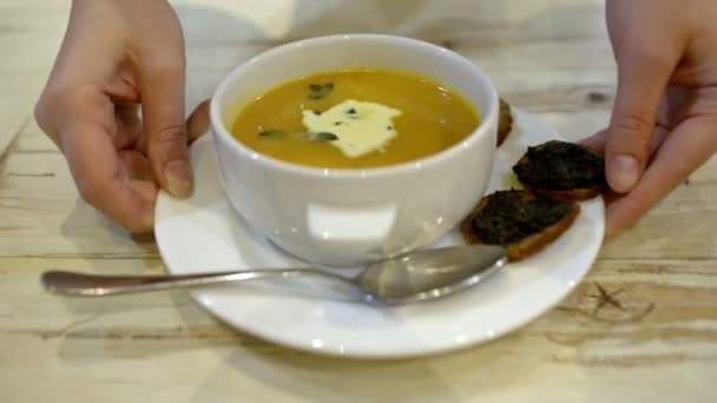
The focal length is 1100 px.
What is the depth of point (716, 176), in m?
0.564
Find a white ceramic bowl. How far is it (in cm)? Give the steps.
Pixel: (355, 195)
Edges: (221, 164), (494, 152)
Size in the image = √((494 − 221)² + (164 − 152)²) = 273 px
Real size ≈ 11.4 cm
Distance = focal length × real size ÷ size in the image = 1100 × 11.4 ÷ 273 = 45.9 cm
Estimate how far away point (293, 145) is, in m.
0.500
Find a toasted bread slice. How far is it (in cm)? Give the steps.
Pixel: (519, 222)
Edges: (461, 226), (577, 216)
Size in the image = √((577 − 461)² + (226 − 216)²) = 116 px
Real size ≈ 5.0 cm
Distance = focal length × real size ÷ size in the image = 1100 × 5.0 ÷ 116 = 47.4 cm
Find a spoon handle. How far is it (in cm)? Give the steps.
Pixel: (159, 281)
Edges: (44, 285), (348, 281)
Size in the image = √((348 − 44)² + (285 − 281)²) = 304 px
Real size ≈ 12.3 cm
Distance = focal length × real size ÷ size in the image = 1100 × 12.3 ÷ 304 = 44.5 cm
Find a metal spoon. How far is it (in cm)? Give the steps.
Pixel: (367, 284)
Edges: (45, 284), (505, 259)
Size in the image = √((505 − 45)² + (284 − 259)²) = 461 px
Real size ≈ 18.8 cm
Distance = focal length × real size ÷ size in the image = 1100 × 18.8 ÷ 461 = 44.9 cm
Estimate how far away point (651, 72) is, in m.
0.518
